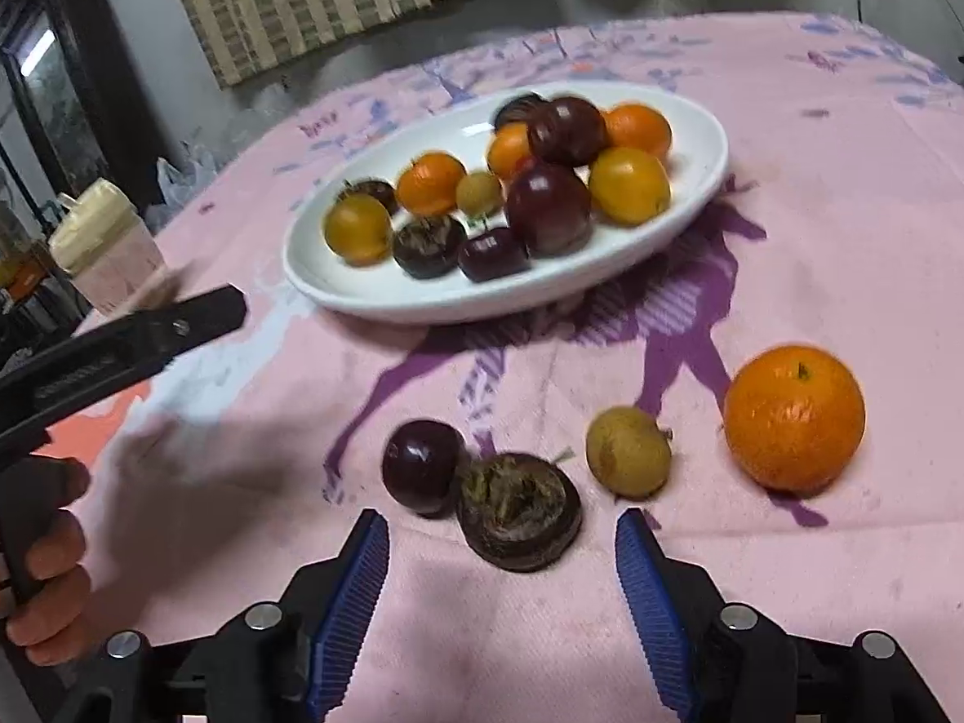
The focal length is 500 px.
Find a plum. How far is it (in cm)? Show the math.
Position in the image: (423, 465)
Edge pixels: (410, 510), (432, 419)
Size in pixels = √((432 − 410)² + (510 − 419)²) = 94 px
Physical size ≈ 2.9 cm
Distance = focal length × physical size / size in pixels = 500 × 2.9 / 94 = 15.4 cm
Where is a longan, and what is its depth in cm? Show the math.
Position in the image: (627, 452)
Edge pixels: (594, 418), (663, 487)
Size in pixels = √((663 − 594)² + (487 − 418)²) = 98 px
Physical size ≈ 2.9 cm
Distance = focal length × physical size / size in pixels = 500 × 2.9 / 98 = 14.8 cm
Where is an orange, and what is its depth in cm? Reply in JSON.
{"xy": [794, 418], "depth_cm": 11.7}
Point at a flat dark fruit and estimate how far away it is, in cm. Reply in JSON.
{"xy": [520, 510], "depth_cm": 13.5}
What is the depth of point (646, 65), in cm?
42.3
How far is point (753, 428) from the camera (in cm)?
12.5
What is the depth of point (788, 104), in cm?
30.2
